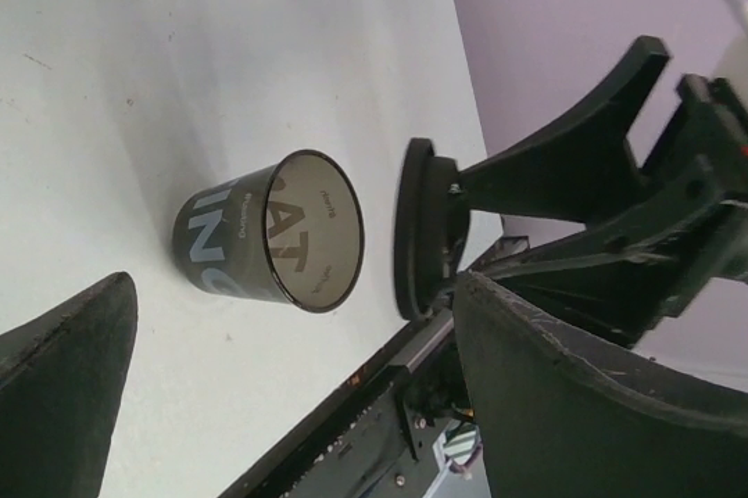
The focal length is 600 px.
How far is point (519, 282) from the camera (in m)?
0.250
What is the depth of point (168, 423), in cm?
34.9
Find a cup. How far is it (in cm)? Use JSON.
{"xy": [265, 244], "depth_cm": 29.2}
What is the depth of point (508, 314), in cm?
11.1
